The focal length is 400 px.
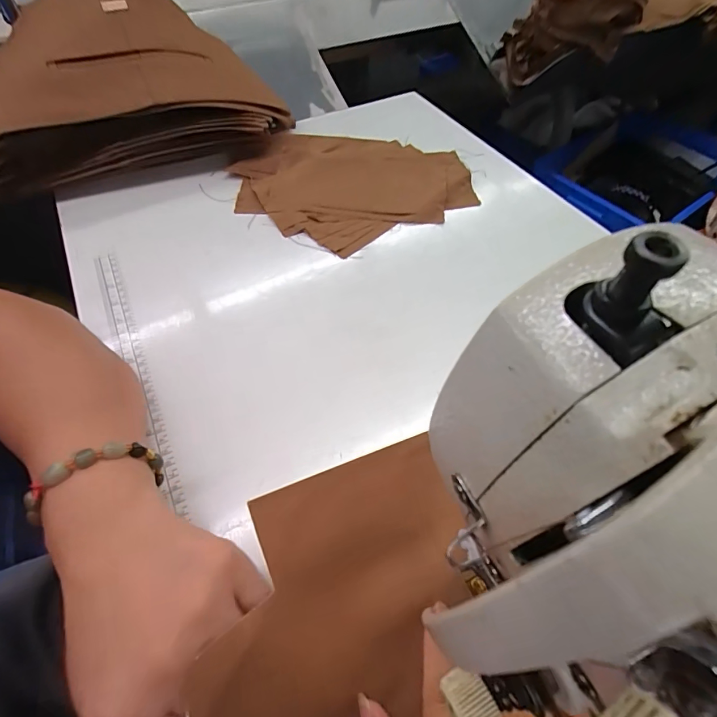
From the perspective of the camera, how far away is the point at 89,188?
1.544 feet

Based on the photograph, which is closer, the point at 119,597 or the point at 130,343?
the point at 119,597

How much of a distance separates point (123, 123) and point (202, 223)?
13.7cm

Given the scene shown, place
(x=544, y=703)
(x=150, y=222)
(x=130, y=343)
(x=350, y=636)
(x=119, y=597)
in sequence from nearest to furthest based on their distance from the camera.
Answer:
(x=544, y=703)
(x=119, y=597)
(x=350, y=636)
(x=130, y=343)
(x=150, y=222)

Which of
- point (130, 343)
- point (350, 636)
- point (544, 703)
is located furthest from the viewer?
point (130, 343)

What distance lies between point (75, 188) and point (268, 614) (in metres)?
0.506

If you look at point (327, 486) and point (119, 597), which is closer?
point (119, 597)

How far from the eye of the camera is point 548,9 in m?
0.787

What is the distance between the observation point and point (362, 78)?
1.103m

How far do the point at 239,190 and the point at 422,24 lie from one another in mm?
674

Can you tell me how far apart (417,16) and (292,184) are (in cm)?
72.7

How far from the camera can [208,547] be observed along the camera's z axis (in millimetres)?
199

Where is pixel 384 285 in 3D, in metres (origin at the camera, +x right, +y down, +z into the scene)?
(0.030, -0.082, 0.448)

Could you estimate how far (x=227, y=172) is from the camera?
501 millimetres

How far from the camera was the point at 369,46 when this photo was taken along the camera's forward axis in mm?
854

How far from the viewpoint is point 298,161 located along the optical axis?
51.0cm

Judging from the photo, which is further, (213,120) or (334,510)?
(213,120)

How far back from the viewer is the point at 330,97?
2.574ft

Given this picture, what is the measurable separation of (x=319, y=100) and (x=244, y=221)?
0.474m

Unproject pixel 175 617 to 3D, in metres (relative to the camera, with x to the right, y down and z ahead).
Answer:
(-0.078, 0.111, 0.171)

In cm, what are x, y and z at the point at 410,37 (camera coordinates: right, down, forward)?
(11.3, -69.7, 86.6)

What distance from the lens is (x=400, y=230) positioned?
17.78 inches

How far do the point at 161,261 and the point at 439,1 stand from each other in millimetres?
901
